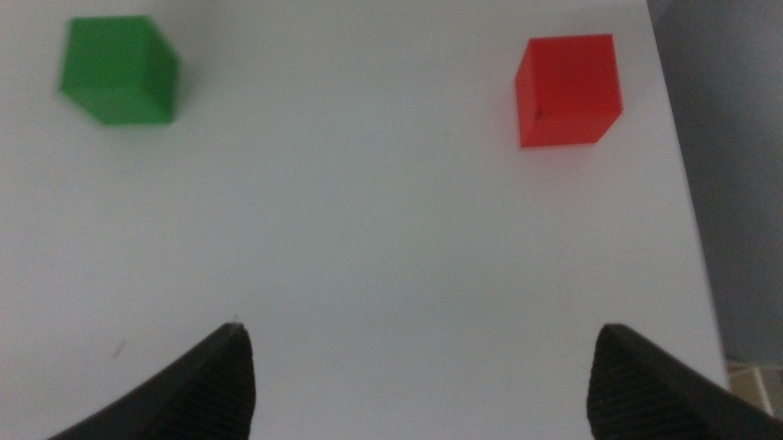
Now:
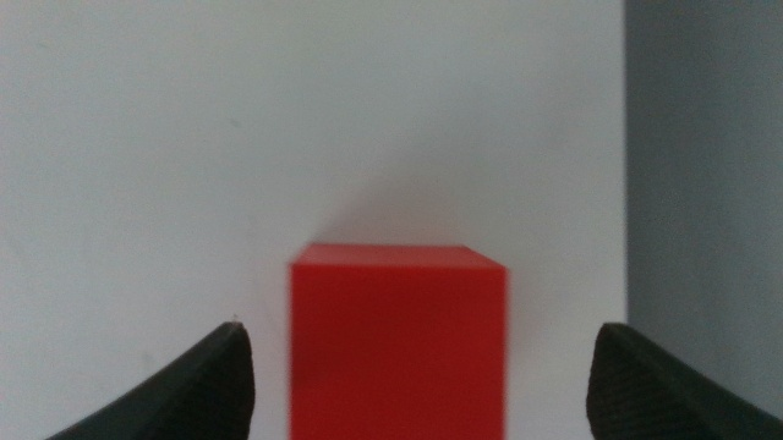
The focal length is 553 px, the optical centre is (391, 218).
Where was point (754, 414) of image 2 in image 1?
on the gripper
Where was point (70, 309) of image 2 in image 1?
[414, 122]
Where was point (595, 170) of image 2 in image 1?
[635, 44]
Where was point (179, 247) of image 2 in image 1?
[457, 93]
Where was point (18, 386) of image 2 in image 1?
[394, 156]
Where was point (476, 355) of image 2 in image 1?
[601, 72]
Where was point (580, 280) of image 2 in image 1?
[639, 90]
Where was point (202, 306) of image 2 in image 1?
[469, 118]
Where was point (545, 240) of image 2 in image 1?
[619, 75]
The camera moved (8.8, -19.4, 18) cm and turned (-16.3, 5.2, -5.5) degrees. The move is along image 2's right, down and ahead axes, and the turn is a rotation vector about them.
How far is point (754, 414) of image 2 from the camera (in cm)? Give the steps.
Match in image 1: it moves with the camera, so can't triangulate
Depth ≈ 8.1 cm
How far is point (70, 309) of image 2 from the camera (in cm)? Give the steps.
Match in image 1: (414, 122)
Lens distortion: small
Corrected for the turn = (414, 122) rotated by (16.3, -5.2, 5.5) degrees = (381, -53)
Shift in y = -53 − 309 = -362 px
Pixels from centre = -53 − 218 = -271 px
Depth = (focal length × move down − pixels from centre × move ahead) / shift = (553 × (-19.4) − (-271) × 18) / (-362) = (-10728.2 − (-4878)) / (-362) = -5850.2 / (-362) = 16.2 cm
